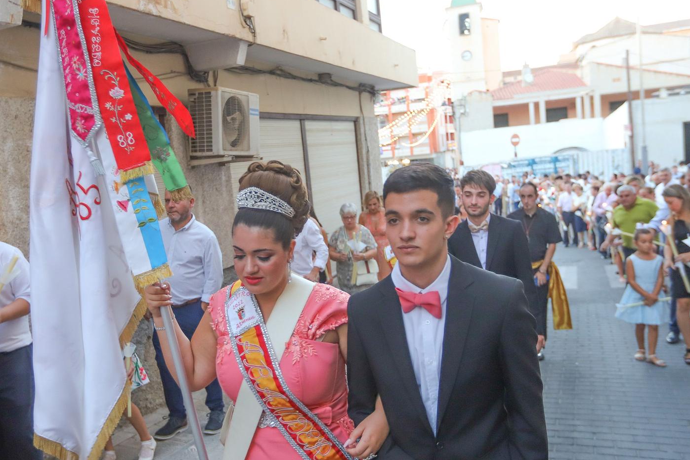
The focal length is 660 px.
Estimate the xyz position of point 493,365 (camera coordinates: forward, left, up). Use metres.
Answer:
(2.09, -0.46, -0.42)

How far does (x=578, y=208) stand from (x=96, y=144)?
15982 millimetres

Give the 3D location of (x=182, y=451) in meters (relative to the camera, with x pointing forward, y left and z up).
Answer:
(5.22, 1.29, -1.75)

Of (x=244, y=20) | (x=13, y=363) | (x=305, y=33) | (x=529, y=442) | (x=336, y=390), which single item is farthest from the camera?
(x=305, y=33)

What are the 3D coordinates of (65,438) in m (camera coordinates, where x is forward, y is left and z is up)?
(2.68, 1.14, -0.85)

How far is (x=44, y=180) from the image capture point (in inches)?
103

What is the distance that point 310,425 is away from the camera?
2417 millimetres

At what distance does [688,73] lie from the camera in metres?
54.3

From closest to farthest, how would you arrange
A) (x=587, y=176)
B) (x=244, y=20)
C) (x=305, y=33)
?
(x=244, y=20)
(x=305, y=33)
(x=587, y=176)

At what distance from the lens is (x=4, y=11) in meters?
4.24

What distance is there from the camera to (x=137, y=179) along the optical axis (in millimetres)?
2622

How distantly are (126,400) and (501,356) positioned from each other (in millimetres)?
1598

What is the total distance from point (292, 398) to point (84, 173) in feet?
4.03

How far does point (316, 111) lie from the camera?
1061 cm

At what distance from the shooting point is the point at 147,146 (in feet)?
8.57

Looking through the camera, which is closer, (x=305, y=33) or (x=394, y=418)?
(x=394, y=418)

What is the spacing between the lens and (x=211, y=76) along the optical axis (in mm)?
7461

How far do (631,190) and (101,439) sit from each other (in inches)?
280

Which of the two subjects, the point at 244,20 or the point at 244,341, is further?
the point at 244,20

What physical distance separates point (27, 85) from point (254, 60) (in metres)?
3.82

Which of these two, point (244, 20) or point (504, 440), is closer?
point (504, 440)

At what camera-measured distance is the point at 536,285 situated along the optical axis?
658cm

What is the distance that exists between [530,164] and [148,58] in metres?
25.9
